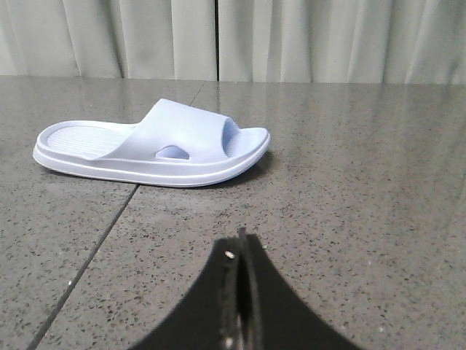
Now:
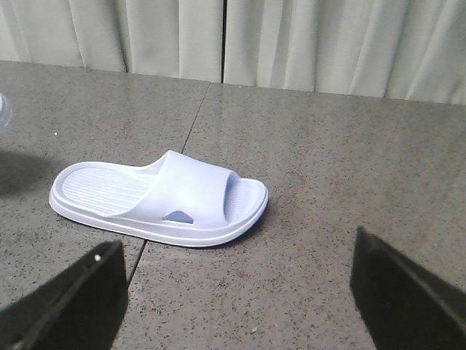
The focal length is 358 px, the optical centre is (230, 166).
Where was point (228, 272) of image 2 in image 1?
[231, 204]
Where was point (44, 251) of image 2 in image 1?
[23, 196]
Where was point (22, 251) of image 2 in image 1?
[0, 198]
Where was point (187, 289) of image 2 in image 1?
[184, 219]
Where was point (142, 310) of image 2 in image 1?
[132, 237]
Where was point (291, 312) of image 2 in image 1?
[306, 232]
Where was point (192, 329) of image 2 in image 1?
[191, 250]
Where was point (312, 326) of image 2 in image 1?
[332, 242]
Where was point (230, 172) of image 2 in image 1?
[227, 118]
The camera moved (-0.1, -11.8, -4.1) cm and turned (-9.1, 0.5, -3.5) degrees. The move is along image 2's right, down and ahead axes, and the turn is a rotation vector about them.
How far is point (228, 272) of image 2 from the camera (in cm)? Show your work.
Same point in image 1: (231, 204)
Lens distortion: small
Without the rotation = (231, 204) rotated by (9.1, -0.5, 3.5) degrees = (227, 147)
Shift in y = 147 − 272 = -125 px
Pixels from centre = 147 − 166 = -19 px
Depth = (focal length × move down − pixels from centre × move ahead) ÷ shift = (358 × (-11.8) − (-19) × (-4.1)) ÷ (-125) = (-4224.4 − 77.9) ÷ (-125) = -4302.3 ÷ (-125) = 34.4 cm
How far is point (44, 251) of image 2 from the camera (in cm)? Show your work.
Same point in image 1: (23, 196)
Lens distortion: small
Without the rotation = (23, 196) rotated by (9.1, -0.5, 3.5) degrees = (19, 126)
Shift in y = 126 − 251 = -125 px
Pixels from centre = 126 − 166 = -40 px
Depth = (focal length × move down − pixels from centre × move ahead) ÷ shift = (358 × (-11.8) − (-40) × (-4.1)) ÷ (-125) = (-4224.4 − 164) ÷ (-125) = -4388.4 ÷ (-125) = 35.1 cm
